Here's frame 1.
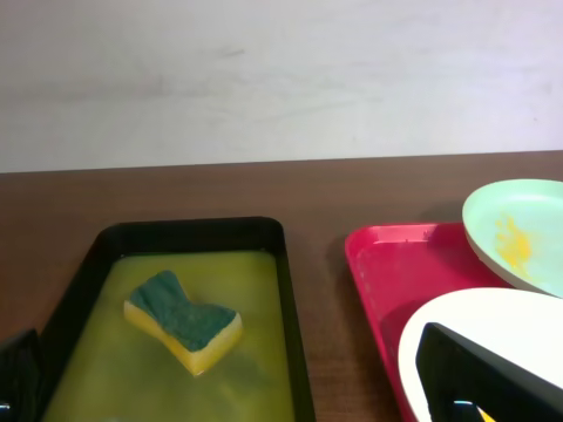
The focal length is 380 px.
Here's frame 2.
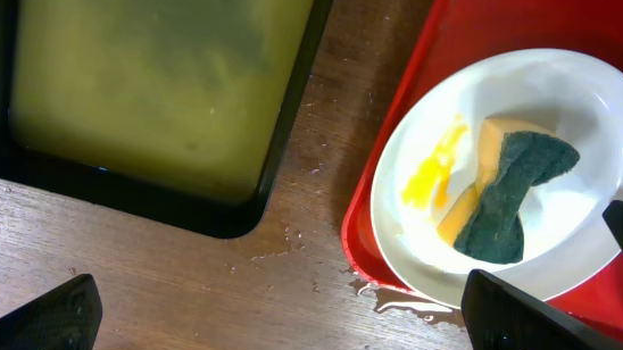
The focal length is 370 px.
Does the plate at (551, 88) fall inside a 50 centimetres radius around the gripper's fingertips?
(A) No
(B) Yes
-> B
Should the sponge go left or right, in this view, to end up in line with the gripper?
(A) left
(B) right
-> A
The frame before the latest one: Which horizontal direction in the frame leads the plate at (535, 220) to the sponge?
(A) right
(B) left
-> B
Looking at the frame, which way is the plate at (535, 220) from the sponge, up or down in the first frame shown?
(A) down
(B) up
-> B
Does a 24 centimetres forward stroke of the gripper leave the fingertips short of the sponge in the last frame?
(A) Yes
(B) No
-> B
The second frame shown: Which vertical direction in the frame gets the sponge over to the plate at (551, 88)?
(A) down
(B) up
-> B
